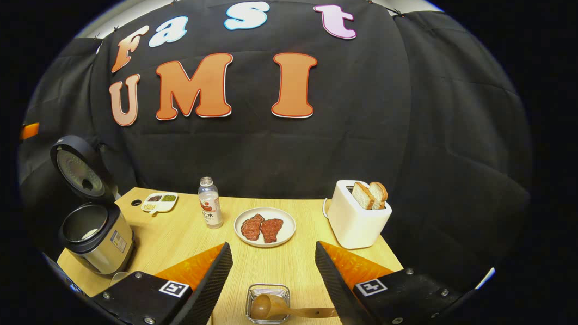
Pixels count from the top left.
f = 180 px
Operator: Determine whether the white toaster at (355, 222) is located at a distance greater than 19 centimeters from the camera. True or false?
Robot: true
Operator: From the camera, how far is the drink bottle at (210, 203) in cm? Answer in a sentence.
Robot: The camera is 44.5 centimeters from the drink bottle at (210, 203).
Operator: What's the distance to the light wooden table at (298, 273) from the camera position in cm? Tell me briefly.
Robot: About 34.2 centimeters from the camera.
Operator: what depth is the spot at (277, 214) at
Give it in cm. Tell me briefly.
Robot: Approximately 57.1 centimeters.
